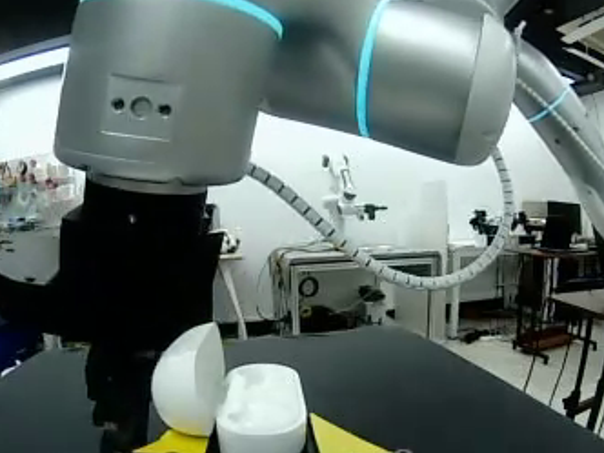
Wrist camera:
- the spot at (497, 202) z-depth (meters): 3.38
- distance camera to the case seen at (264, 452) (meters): 0.10
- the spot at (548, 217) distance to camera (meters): 2.31
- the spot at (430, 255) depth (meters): 2.44
